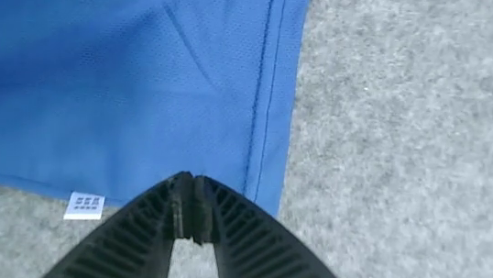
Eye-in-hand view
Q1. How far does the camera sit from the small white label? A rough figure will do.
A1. 19 cm

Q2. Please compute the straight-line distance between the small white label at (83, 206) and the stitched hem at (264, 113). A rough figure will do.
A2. 9 cm

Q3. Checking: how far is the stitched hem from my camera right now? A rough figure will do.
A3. 18 cm

